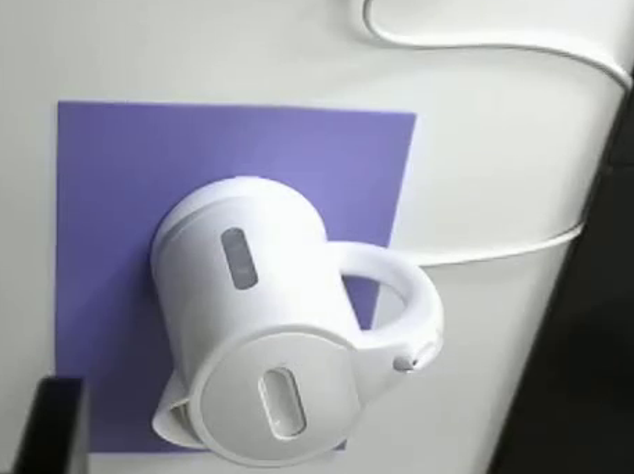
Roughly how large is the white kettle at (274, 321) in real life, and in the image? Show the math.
Physical span ≈ 19.2 cm
Endpoints: (167, 322), (442, 320)
Span in pixels = √((442 - 167)² + (322 - 320)²) = 275 px
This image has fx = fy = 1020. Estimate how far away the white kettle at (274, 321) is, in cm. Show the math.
Depth = focal length × physical span / span in pixels = 1020 × 19.2 / 275 = 71.2 cm
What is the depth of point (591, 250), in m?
0.818
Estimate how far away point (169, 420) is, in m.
0.828
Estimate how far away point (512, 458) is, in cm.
94.4
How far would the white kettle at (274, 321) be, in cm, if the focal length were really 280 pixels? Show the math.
Depth = focal length × physical span / span in pixels = 280 × 19.2 / 275 = 19.5 cm
